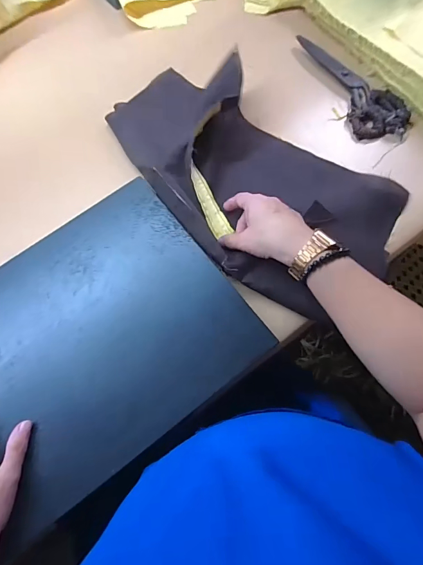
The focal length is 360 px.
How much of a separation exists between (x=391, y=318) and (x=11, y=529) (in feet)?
1.388

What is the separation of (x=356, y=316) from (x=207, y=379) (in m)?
0.179

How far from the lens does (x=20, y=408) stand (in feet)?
1.327

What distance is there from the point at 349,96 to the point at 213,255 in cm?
33.9

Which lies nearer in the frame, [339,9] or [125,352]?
[125,352]

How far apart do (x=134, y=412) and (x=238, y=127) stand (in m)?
0.424

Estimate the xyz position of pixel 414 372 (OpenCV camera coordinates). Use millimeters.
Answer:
(180, 79, 319)

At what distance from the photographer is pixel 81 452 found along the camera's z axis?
39.7cm

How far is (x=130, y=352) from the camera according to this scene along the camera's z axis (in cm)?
43.2

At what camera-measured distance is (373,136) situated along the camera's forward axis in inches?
20.92

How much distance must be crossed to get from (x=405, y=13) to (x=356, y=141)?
21.1 cm

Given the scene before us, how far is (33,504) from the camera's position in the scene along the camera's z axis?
37.1 centimetres

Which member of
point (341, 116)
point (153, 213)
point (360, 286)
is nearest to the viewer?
point (360, 286)

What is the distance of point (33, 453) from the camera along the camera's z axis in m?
0.391

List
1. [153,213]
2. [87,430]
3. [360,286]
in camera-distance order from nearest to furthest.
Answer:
1. [360,286]
2. [87,430]
3. [153,213]

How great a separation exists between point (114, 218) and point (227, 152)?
0.188 m

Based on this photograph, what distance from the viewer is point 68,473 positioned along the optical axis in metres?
0.388

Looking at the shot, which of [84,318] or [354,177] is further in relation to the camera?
[354,177]

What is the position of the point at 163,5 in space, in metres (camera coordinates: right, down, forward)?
(-0.085, -0.489, 0.636)

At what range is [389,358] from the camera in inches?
13.14

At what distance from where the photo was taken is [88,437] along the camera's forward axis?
0.403m

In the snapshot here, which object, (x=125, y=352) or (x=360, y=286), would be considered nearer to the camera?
(x=360, y=286)

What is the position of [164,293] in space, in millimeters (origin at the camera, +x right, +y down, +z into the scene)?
(-58, 13, 444)
